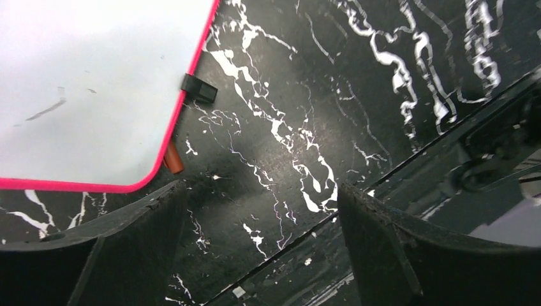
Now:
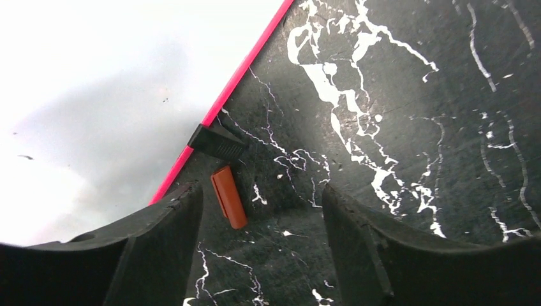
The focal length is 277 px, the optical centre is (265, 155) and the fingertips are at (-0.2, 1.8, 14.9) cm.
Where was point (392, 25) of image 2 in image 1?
[263, 26]
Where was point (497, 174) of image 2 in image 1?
[350, 117]
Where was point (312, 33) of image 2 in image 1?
[214, 31]
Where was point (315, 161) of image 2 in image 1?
[228, 118]
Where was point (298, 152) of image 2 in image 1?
[216, 112]
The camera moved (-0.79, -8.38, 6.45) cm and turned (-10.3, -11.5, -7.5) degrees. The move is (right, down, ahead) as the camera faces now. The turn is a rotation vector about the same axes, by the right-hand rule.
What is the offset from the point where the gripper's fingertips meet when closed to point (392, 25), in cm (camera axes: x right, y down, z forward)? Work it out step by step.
Match in image 1: (263, 26)
Lens distortion: small
With the camera's turn undone = (263, 26) rotated by (10.3, 11.5, 7.5) degrees = (345, -41)
Disparity in y = -41 - 25 = -66 px
Pixels from centre = -41 - 155 = -196 px
Depth = (focal length × move down - pixels from centre × move ahead) / disparity = (277 × (-8.38) - (-196) × 6.45) / (-66) = (-2321.26 - (-1264.2)) / (-66) = -1057.06 / (-66) = 16.0 cm
Right of the camera ≈ 7.5 cm
Down from the camera ≈ -7.7 cm
Offset = (right, down, depth) - fingertips = (7.5, -7.7, 16.0) - (-0.2, 1.8, 14.9) = (7.7, -9.5, 1.1) cm
If I closed now, would that point be between the fingertips? no
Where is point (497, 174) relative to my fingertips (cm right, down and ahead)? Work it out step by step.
Match in image 1: (350, 117)
Lens distortion: small
With the camera's turn undone = (350, 117) rotated by (10.3, 11.5, 7.5) degrees = (429, 75)
Disparity in y = 75 - 174 = -99 px
Pixels from centre = 75 - 155 = -80 px
Depth = (focal length × move down - pixels from centre × move ahead) / disparity = (277 × (-8.38) - (-80) × 6.45) / (-99) = (-2321.26 - (-516)) / (-99) = -1805.26 / (-99) = 18.2 cm
Right of the camera ≈ 15.5 cm
Down from the camera ≈ 1.3 cm
Offset = (right, down, depth) - fingertips = (15.5, 1.3, 18.2) - (-0.2, 1.8, 14.9) = (15.7, -0.5, 3.3) cm
If I closed now, would that point be between the fingertips? no
